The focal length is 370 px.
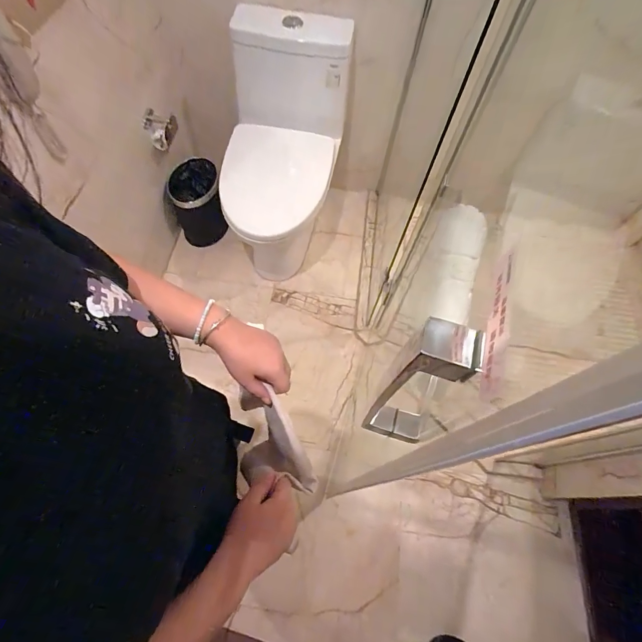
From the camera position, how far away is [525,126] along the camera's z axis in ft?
5.036

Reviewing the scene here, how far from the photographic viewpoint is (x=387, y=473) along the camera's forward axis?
4.370 ft

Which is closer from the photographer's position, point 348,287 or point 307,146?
point 307,146

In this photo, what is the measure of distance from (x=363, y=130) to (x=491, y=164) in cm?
64.0

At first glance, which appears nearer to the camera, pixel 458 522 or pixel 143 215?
pixel 458 522

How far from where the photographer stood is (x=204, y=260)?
1.770 meters

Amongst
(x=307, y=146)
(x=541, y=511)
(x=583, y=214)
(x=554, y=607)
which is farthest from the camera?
(x=583, y=214)

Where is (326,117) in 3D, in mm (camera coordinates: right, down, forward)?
(25, -895, 1637)

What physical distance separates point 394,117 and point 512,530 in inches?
68.17

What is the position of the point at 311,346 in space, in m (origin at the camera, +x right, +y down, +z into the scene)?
(-0.042, 0.108, 1.595)

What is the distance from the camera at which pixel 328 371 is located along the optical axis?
153.8 centimetres

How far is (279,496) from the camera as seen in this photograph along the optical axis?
0.410m

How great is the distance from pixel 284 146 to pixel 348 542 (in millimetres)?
1537

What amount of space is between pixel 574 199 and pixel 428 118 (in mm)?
778

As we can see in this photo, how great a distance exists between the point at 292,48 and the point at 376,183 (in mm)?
890

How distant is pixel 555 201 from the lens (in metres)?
1.752

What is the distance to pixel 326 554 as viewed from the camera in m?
1.234

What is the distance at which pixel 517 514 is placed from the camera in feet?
4.270

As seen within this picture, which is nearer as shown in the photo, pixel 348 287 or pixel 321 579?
pixel 321 579

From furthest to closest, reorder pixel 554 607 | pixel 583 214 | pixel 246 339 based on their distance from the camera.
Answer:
pixel 583 214 → pixel 554 607 → pixel 246 339

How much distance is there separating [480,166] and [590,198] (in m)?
0.497

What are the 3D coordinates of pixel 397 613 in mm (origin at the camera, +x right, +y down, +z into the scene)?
(249, 950, 1210)

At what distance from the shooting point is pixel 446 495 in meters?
1.315
